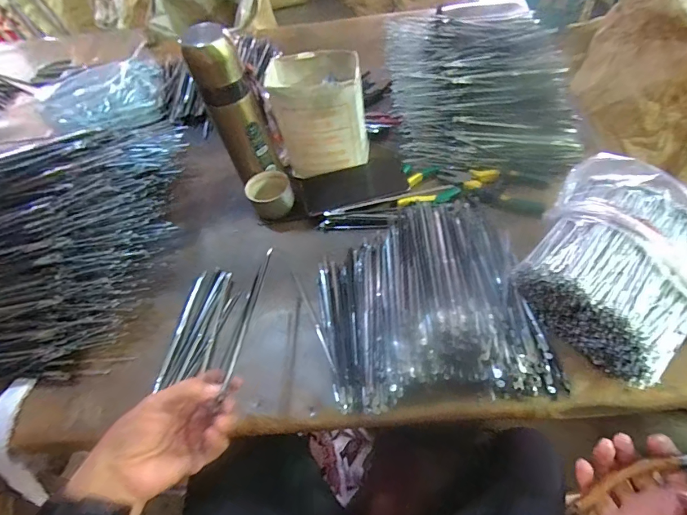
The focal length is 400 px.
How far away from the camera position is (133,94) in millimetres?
750

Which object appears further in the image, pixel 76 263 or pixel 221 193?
pixel 221 193

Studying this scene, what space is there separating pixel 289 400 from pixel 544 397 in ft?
0.908

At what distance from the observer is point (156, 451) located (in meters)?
0.342

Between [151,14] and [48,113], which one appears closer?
[48,113]

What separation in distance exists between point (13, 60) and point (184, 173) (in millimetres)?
830

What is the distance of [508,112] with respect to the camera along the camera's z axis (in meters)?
0.573

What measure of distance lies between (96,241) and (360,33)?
642 millimetres

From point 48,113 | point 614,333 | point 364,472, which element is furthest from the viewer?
point 364,472

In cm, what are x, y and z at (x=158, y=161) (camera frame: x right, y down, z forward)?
(-27.8, -14.5, 62.9)

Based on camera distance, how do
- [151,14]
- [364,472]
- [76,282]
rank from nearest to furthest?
[76,282], [364,472], [151,14]

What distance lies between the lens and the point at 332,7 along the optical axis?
2.450 metres

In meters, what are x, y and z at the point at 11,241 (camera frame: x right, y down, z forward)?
(-0.383, -0.018, 0.498)

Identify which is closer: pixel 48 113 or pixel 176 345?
pixel 176 345

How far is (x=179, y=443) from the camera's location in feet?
1.191

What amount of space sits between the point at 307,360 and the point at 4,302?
355 mm

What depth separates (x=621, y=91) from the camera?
891 mm

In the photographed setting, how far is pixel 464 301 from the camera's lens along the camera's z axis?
1.325 feet

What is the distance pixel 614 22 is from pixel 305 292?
0.987m

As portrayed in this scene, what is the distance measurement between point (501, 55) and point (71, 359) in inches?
27.98

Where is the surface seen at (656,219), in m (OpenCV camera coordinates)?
(0.336, -0.041, 0.397)

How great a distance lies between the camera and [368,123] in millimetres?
657

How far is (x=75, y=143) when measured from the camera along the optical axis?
55.1 cm
